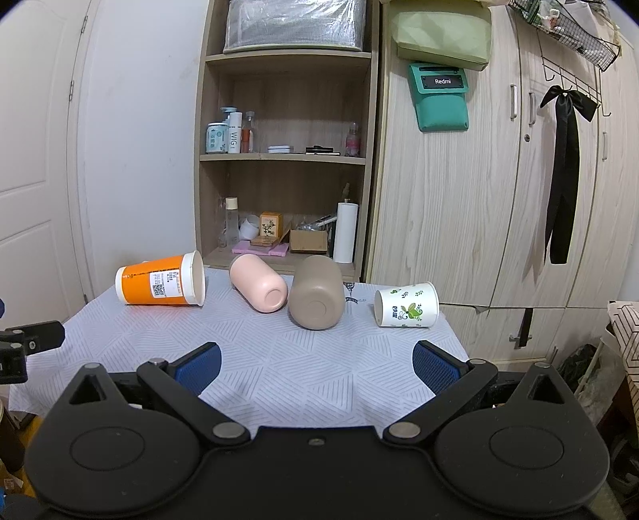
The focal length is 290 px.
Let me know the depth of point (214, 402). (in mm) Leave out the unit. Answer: 259
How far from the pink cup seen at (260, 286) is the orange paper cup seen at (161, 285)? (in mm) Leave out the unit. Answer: 143
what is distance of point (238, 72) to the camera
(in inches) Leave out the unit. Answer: 30.1
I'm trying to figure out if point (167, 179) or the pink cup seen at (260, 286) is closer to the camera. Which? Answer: pink cup seen at (260, 286)
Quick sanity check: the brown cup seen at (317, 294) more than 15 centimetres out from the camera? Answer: yes
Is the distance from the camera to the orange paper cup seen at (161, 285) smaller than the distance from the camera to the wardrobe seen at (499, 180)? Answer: yes
